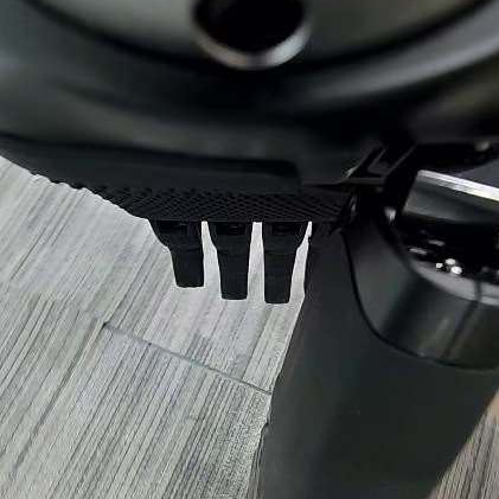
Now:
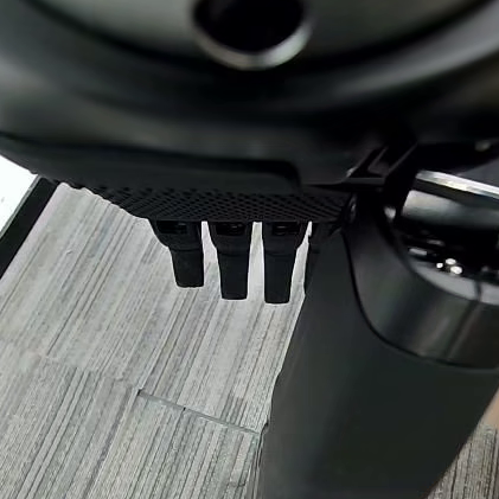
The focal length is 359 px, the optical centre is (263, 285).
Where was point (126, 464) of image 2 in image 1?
[87, 392]
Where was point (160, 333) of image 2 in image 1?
[130, 269]
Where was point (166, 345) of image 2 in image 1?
[135, 281]
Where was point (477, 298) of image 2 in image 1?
on the gripper
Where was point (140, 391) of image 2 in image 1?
[105, 324]
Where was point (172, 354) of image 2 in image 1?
[140, 291]
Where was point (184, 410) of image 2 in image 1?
[149, 345]
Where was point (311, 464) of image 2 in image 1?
on the gripper
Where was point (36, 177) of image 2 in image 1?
hidden
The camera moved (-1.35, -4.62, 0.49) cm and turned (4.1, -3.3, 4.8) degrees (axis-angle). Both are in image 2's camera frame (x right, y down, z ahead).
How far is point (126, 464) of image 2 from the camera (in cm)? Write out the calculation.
In image 1: (87, 392)
Lens distortion: small
Without the rotation = (87, 392) rotated by (-4.1, 3.3, -4.8) degrees = (118, 431)
Disparity in y = 431 - 464 = -33 px
Pixels from centre = 431 - 285 = 146 px
Depth = (focal length * move down - pixels from centre * move ahead) / disparity = (359 * (-4.62) - 146 * 0.49) / (-33) = (-1658.58 - 71.54) / (-33) = -1730.12 / (-33) = 52.4 cm
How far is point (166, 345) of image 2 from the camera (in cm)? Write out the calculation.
In image 1: (135, 281)
Lens distortion: small
Without the rotation = (135, 281) rotated by (-4.1, 3.3, -4.8) degrees = (159, 316)
Disparity in y = 316 - 345 = -29 px
Pixels from centre = 316 - 285 = 31 px
Depth = (focal length * move down - pixels from centre * move ahead) / disparity = (359 * (-4.62) - 31 * 0.49) / (-29) = (-1658.58 - 15.19) / (-29) = -1673.77 / (-29) = 57.7 cm
